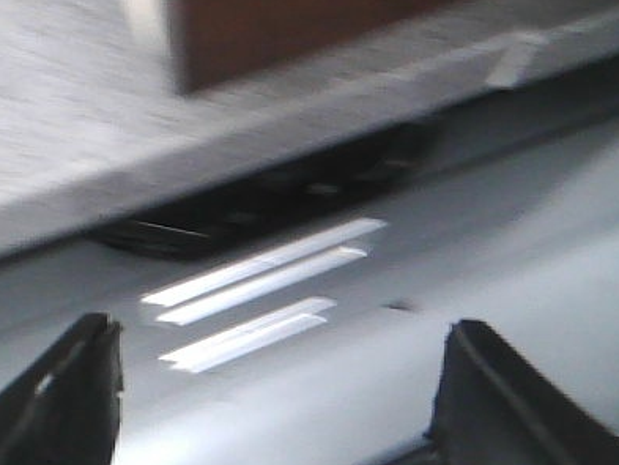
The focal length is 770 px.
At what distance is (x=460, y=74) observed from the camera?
286 millimetres

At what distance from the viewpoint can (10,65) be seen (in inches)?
10.06

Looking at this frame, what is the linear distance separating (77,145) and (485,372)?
0.187m

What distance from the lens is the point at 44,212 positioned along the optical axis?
259 mm

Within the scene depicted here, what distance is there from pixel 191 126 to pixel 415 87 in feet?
0.274

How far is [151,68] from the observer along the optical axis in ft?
0.860

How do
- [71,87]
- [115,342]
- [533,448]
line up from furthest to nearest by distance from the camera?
[71,87] → [115,342] → [533,448]

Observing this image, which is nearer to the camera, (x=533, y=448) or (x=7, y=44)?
(x=533, y=448)

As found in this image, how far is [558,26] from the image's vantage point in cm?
28.1

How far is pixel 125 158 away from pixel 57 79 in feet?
0.120

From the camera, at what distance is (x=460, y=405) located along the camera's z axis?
108 millimetres

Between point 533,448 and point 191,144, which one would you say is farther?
point 191,144

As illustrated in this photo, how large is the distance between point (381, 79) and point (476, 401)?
0.185m

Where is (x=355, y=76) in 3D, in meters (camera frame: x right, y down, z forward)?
(0.016, -0.055, 0.271)

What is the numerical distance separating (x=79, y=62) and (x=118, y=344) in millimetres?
179

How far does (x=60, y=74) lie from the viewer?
257mm

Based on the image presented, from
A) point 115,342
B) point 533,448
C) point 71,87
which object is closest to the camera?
point 533,448

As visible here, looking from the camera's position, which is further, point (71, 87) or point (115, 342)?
point (71, 87)

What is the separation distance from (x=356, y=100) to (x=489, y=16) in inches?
2.29

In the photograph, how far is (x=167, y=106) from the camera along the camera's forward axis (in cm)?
25.9

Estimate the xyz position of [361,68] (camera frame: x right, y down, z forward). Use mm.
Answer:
(19, -58, 272)

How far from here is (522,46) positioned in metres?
0.276

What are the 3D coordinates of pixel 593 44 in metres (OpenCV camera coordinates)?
(0.107, -0.071, 0.291)
